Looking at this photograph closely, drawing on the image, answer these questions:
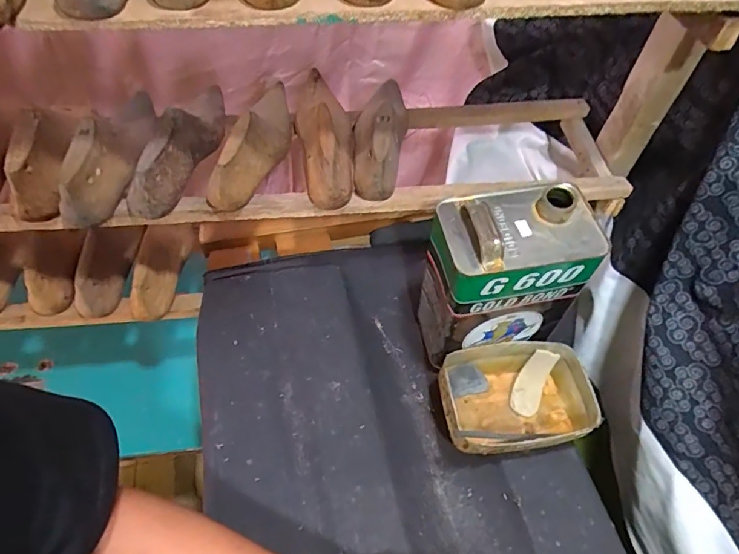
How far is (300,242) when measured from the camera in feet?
2.728

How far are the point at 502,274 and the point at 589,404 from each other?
23.4cm

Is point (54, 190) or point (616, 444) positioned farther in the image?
point (616, 444)

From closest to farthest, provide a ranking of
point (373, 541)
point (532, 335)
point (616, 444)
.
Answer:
point (373, 541) → point (532, 335) → point (616, 444)

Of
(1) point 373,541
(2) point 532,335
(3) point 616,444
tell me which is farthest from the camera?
(3) point 616,444

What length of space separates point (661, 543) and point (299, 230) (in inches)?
29.05

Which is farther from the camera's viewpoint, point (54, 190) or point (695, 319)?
point (695, 319)

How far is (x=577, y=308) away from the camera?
0.887 m

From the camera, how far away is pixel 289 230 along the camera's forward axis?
0.803m

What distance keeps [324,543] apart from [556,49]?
2.683 ft

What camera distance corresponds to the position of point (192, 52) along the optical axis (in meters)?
0.885

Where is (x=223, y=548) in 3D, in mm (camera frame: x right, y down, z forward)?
(-124, 229, 408)

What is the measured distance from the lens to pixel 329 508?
1.841ft

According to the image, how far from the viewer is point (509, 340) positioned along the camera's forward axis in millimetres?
626

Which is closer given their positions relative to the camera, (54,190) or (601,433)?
(54,190)

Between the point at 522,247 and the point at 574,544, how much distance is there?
1.154 ft

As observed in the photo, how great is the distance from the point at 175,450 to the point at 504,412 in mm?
580

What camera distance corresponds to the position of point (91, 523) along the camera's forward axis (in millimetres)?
336

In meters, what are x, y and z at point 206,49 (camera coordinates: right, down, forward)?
(-0.297, -0.413, 0.877)

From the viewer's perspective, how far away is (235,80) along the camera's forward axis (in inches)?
38.71

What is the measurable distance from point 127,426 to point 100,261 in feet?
1.053

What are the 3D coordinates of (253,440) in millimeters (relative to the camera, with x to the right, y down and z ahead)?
(-146, 207, 609)

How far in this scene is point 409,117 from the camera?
71.7 cm
